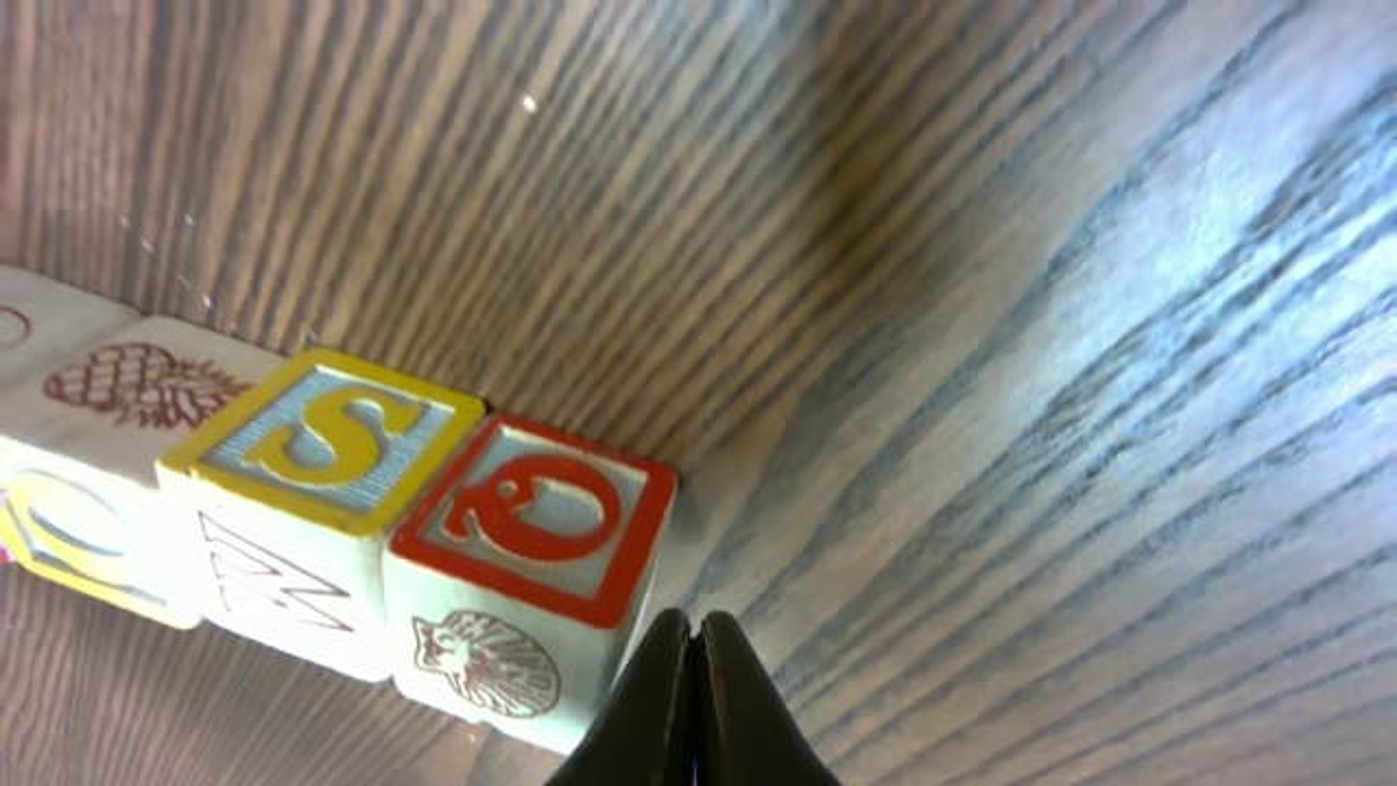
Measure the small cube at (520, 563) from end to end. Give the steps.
Real size ≈ 4.0 cm
Endpoints: (464, 718), (567, 434)
Apparent size = √((567 − 464)² + (718 − 434)²) = 302 px
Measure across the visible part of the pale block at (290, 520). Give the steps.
Real size ≈ 4.2 cm
Endpoints: (249, 636), (349, 359)
Apparent size = √((349 − 249)² + (636 − 359)²) = 294 px
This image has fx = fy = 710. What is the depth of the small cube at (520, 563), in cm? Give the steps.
Depth = focal length × real size / apparent size = 710 × 4.0 / 302 = 9.4 cm
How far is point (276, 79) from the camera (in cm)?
8.6
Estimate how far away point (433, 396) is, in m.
0.105
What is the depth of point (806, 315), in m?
0.087
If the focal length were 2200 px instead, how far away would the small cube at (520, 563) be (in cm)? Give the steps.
Depth = focal length × real size / apparent size = 2200 × 4.0 / 302 = 29.1 cm
